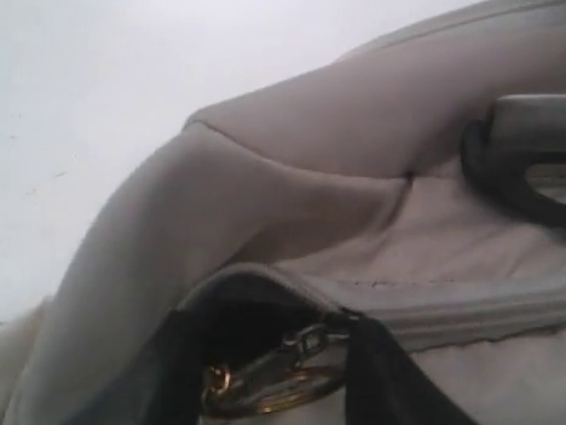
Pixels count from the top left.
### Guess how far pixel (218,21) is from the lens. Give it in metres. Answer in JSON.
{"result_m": 0.381}

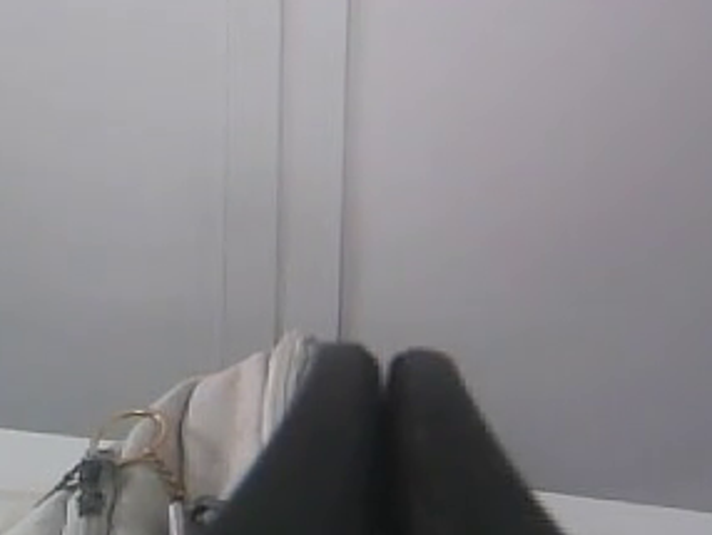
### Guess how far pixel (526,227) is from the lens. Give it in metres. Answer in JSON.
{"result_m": 1.175}

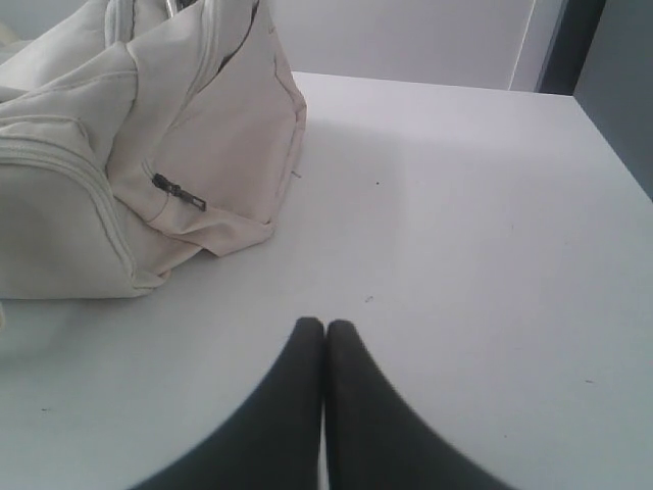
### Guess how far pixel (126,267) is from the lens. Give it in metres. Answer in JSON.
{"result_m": 0.287}

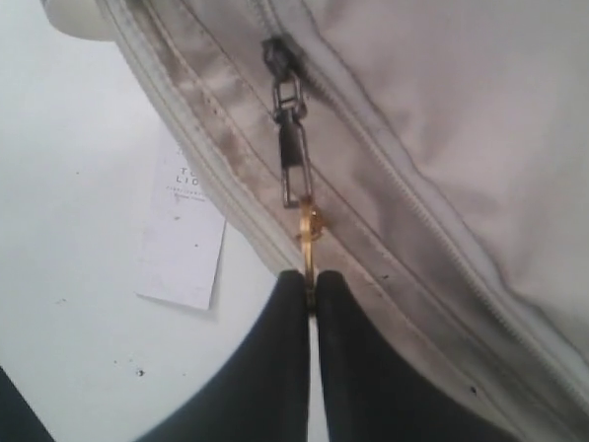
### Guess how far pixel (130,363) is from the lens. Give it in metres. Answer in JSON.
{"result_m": 0.309}

